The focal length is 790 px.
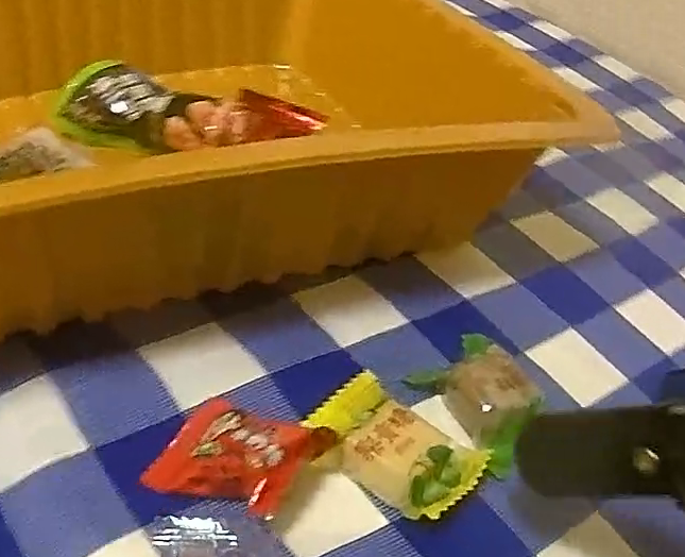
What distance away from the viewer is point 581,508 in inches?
8.09

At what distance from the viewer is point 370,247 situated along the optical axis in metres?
0.264

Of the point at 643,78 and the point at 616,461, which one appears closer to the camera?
the point at 616,461

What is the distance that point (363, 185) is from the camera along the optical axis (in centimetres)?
23.1

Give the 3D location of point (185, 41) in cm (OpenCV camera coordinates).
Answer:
(-7.1, -11.5, 36.3)

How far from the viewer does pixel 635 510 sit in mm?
208

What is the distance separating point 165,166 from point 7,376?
76 millimetres

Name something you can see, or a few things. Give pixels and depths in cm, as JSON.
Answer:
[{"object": "orange tray", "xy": [136, 256], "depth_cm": 21.0}]

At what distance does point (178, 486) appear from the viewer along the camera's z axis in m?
0.183

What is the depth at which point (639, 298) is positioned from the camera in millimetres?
295

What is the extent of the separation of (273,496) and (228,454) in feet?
0.050

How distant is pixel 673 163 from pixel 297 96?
207 mm

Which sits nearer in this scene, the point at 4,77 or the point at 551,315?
the point at 551,315

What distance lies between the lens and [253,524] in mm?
171

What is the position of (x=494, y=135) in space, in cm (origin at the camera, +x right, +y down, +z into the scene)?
(4.5, -4.3, 22.9)

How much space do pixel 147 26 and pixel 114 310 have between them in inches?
7.07

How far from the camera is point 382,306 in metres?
0.257

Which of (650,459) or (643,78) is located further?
(643,78)
